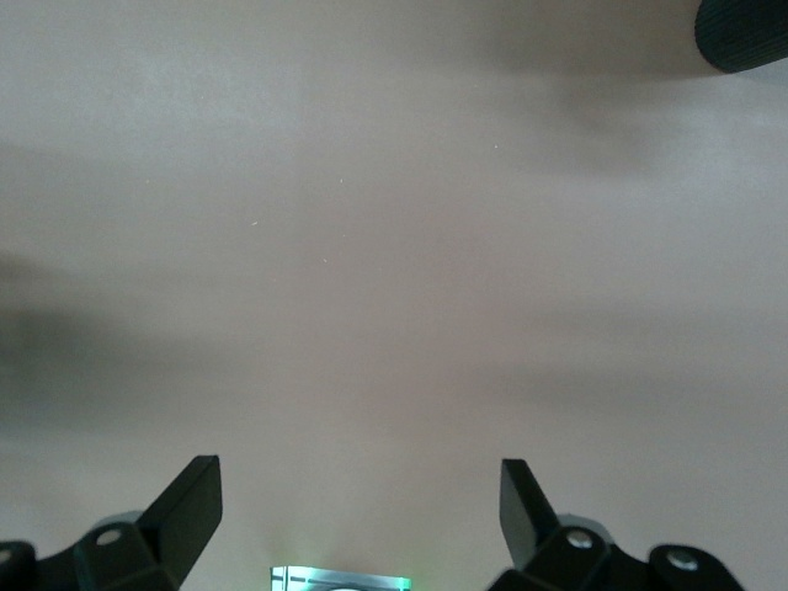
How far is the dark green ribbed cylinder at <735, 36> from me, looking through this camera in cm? 42.7 centimeters
